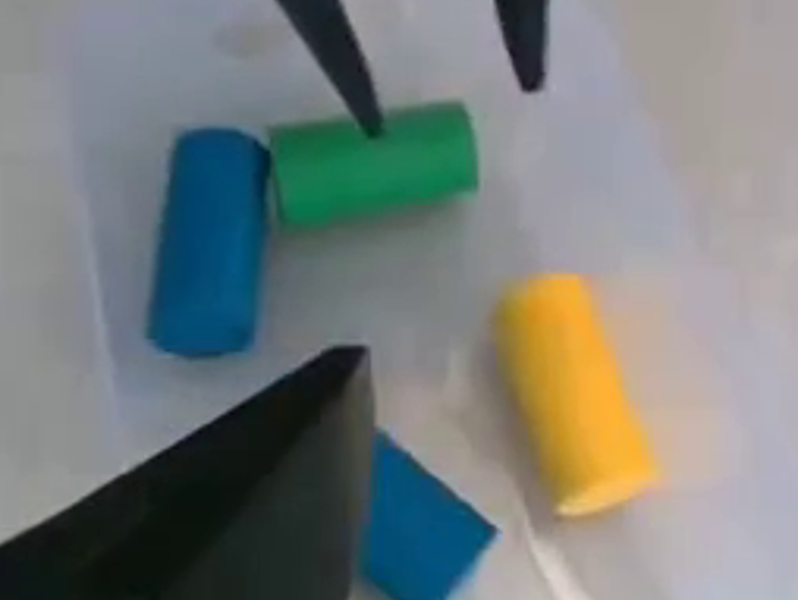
which way does the blue cylinder located at column 208, row 237 need to move to get to the yellow cylinder located at column 570, row 387? left or right?

right

Hey, quick question: would the yellow cylinder located at column 570, row 387 be narrow enough for the gripper if the fingers open to 4cm? (Y/N)

Y

To reach the green cylinder located at column 372, row 164, which way would the blue cylinder located at column 208, row 237 need to slide across the image, right or left?

right

Which side of the image would the yellow cylinder located at column 570, row 387 move toward on its way to the blue block located at column 422, row 526, the left or the right?

left

in the picture, is the blue block located at column 422, row 526 down or up relative to the yellow cylinder located at column 570, row 387?

down

Picture-wise, does getting the blue block located at column 422, row 526 to the blue cylinder located at column 208, row 237 require moving it down or up?

up

relative to the green cylinder located at column 372, row 164, is the yellow cylinder located at column 570, row 387 down or up in the photo

down

